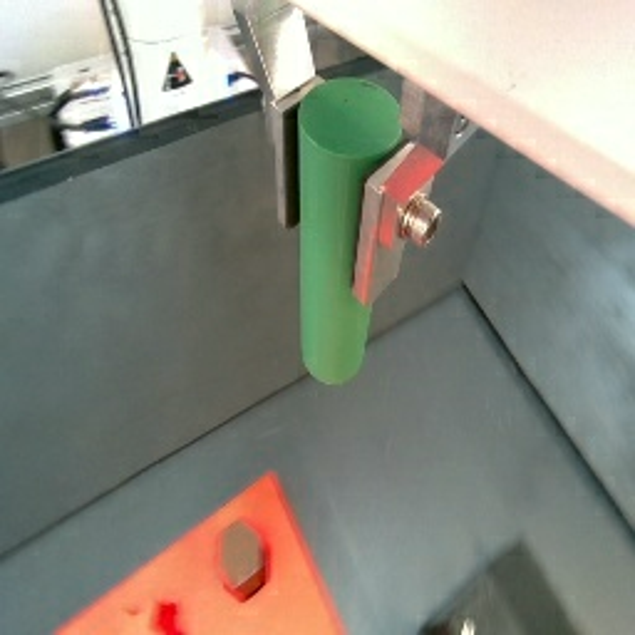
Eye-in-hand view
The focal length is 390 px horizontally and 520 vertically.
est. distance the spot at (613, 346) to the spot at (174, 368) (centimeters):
43.2
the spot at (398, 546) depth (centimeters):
36.0
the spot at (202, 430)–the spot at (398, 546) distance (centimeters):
20.6
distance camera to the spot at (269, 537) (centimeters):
31.2
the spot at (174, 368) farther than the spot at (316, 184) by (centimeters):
23.5
